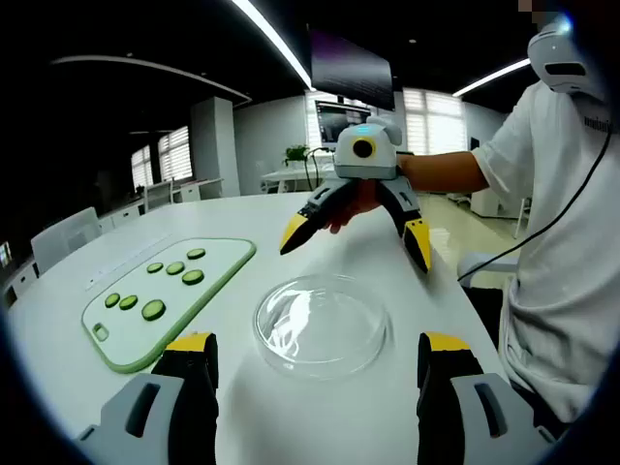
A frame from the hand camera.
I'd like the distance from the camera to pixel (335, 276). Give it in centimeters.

22.6 centimeters.

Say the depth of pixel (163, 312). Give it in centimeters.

15.6 centimeters.

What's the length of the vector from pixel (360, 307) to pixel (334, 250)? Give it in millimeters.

125 millimeters.

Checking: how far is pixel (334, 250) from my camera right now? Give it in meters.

0.290 meters.

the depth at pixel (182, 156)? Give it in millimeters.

4010 millimeters.

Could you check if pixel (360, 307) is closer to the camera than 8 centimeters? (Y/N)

N.

